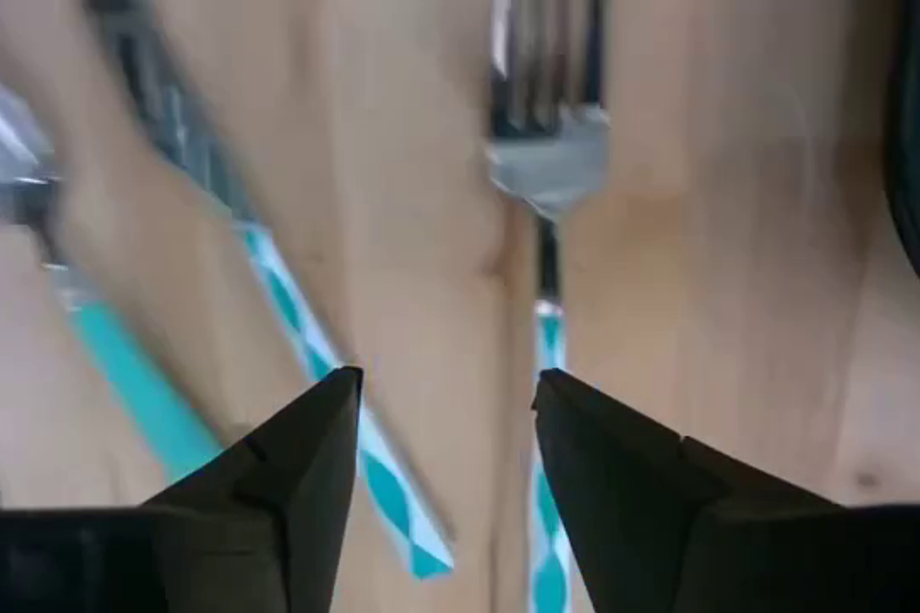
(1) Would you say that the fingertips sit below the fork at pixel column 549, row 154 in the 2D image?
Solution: Yes.
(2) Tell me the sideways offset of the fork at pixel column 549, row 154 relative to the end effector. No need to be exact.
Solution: In the left-right direction, the fork at pixel column 549, row 154 is displaced from the claw by 3cm right.
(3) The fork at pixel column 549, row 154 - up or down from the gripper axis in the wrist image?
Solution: To point right at the fork at pixel column 549, row 154, the image-frame shift for the gripper is up.
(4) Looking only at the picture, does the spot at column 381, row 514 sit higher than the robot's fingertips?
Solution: No.
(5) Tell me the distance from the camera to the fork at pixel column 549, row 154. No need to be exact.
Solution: The camera is separated from the fork at pixel column 549, row 154 by 14cm.
